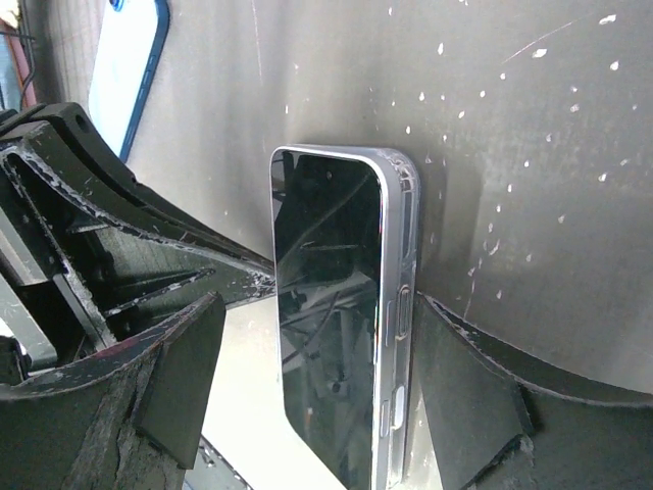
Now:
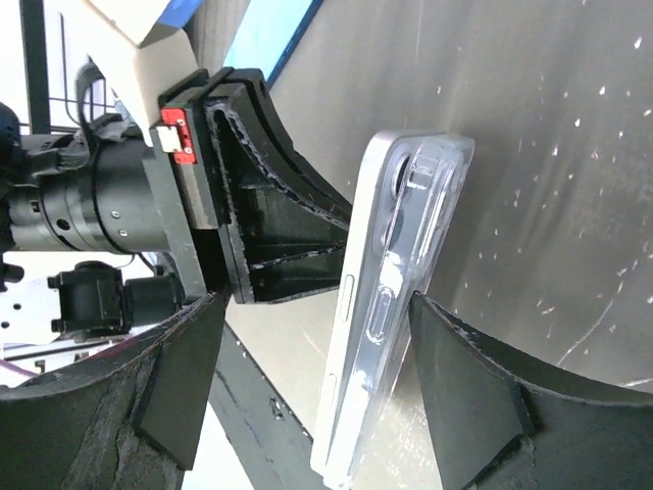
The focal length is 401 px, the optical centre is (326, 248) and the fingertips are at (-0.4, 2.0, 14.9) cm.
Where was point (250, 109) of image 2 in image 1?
[62, 147]
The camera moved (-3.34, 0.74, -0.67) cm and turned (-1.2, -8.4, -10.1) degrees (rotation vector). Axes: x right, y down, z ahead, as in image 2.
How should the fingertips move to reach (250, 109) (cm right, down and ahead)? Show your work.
Same point in image 1: (62, 147)
Lens distortion: small
With the camera's turn undone = (62, 147) rotated by (1.2, 8.4, 10.1) degrees = (158, 109)
Shift in x = 158 − 250 = -92 px
Pixels from centre = 158 − 326 = -168 px
Depth = (focal length × move right − pixels from centre × move ahead) / shift = (401 × (-3.34) − (-168) × (-0.67)) / (-92) = (-1339.34 − 112.56) / (-92) = -1451.9 / (-92) = 15.8 cm
Right of the camera = (x − centre x) × depth / focal length = (250 − 326) × 15.8 / 401 = -3.0 cm
Down from the camera = (y − centre y) × depth / focal length = (109 − 248) × 15.8 / 401 = -5.5 cm
Offset = (right, down, depth) − fingertips = (-3.0, -5.5, 15.8) − (-0.4, 2.0, 14.9) = (-2.6, -7.5, 0.9) cm
Between the fingers? no
